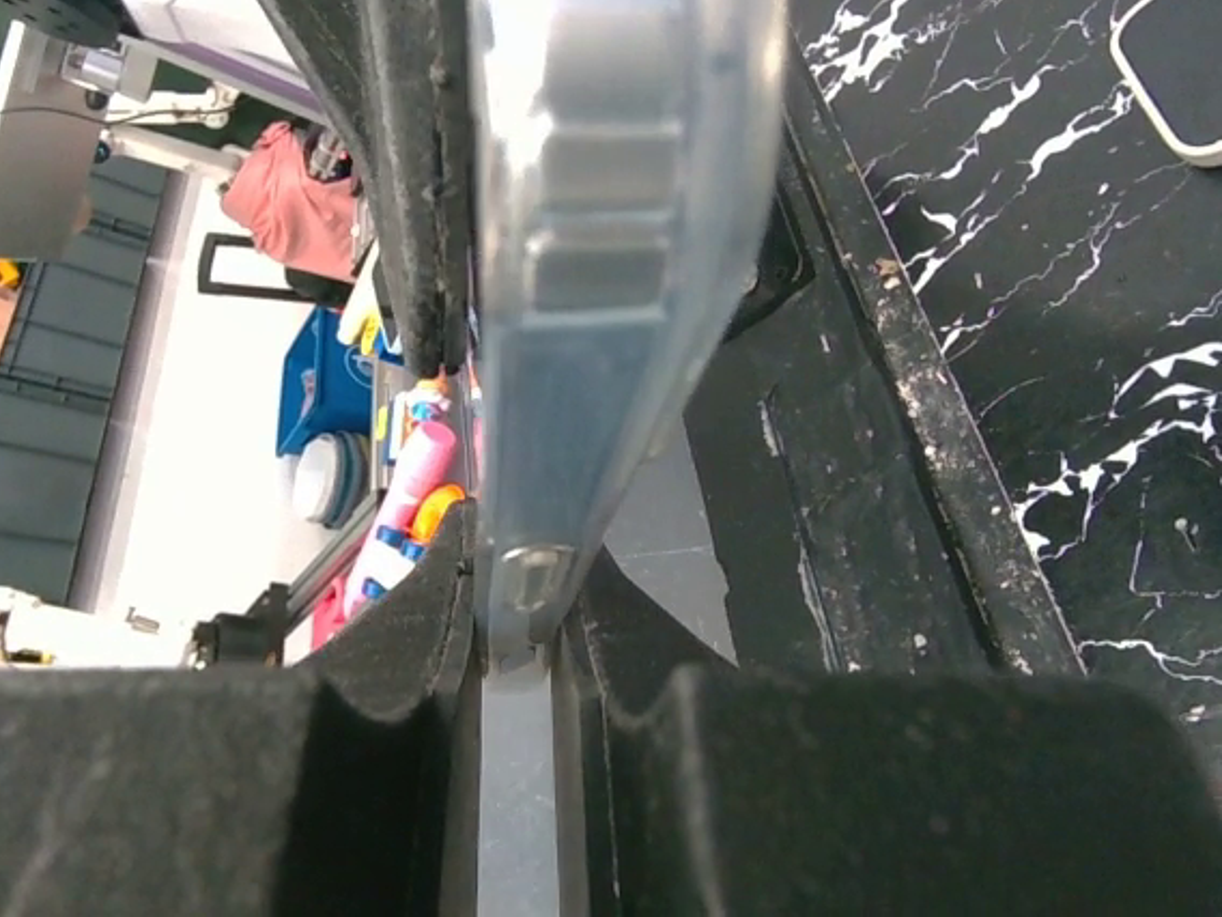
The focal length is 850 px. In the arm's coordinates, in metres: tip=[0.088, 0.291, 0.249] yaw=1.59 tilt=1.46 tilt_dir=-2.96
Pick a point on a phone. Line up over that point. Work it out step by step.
Phone: at (1167, 35)
Spot straight below the gripper: (1154, 674)
Offset right in the picture ≈ 0.078 m
Offset up in the picture ≈ 0.214 m
Picture right, in the arm's axes = (cos(yaw), sin(yaw)) = (cos(1.59), sin(1.59)) = (-0.019, 1.000)
Picture up, in the arm's axes = (-sin(yaw), cos(yaw)) = (-1.000, -0.019)
Move = offset right × picture right + offset up × picture up = 0.078 × (-0.019, 1.000) + 0.214 × (-1.000, -0.019) = (-0.215, 0.074) m
New position = tip + move = (0.088, 0.291) + (-0.215, 0.074) = (-0.127, 0.365) m
Length of the move = √((-0.215)² + 0.074²) = 0.227 m
Lined up to begin with (within 0.02 m)? 0.227 ≥ 0.02, so no
